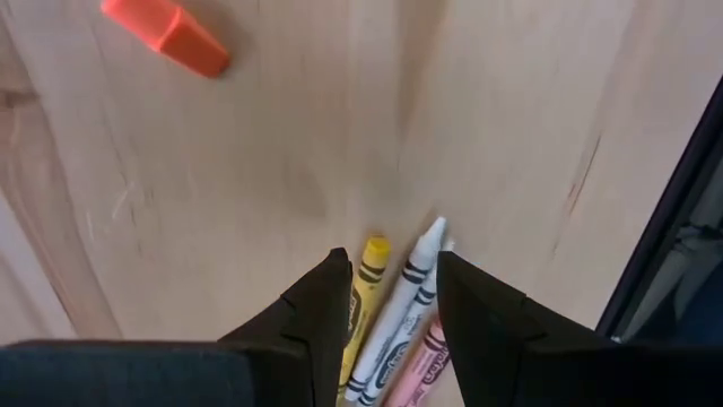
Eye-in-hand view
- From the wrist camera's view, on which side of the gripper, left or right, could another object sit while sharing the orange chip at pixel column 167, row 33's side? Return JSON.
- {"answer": "left"}
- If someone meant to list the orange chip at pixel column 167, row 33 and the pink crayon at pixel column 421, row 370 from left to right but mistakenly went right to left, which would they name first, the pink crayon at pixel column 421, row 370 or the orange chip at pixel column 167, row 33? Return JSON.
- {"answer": "the pink crayon"}
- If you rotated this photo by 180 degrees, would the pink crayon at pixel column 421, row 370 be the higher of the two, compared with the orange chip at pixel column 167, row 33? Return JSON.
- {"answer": "yes"}
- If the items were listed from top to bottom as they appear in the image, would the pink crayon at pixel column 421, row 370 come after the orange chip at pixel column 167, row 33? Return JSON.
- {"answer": "yes"}
